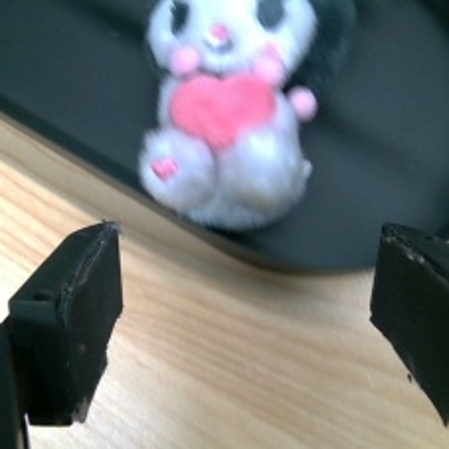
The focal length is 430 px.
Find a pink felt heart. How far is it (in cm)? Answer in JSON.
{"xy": [218, 105], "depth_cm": 12.7}
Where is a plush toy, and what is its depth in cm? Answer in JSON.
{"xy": [246, 54], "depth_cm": 13.4}
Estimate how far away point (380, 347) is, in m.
0.163
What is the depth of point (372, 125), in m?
0.177
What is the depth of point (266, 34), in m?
0.134
